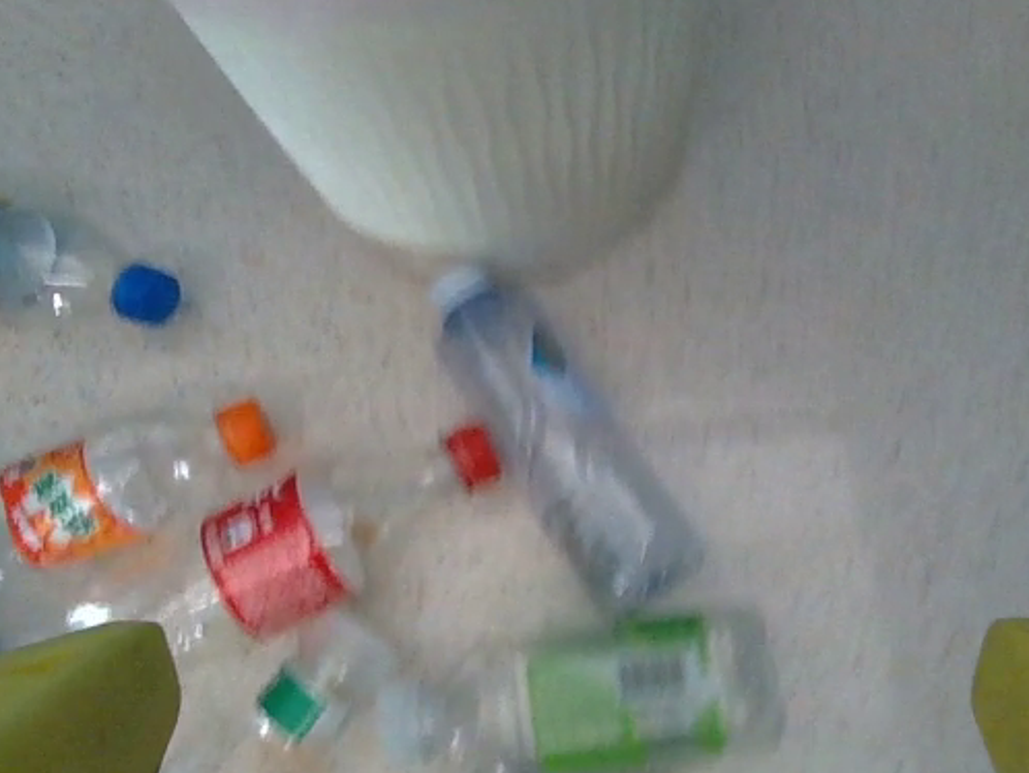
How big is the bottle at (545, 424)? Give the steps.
Physical size ≈ 17.8 cm
Edges: (443, 280), (664, 592)
Apparent size = √((664 - 443)² + (592 - 280)²) = 382 px
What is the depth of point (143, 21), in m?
0.526
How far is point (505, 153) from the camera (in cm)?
32.0
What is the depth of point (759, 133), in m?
0.459
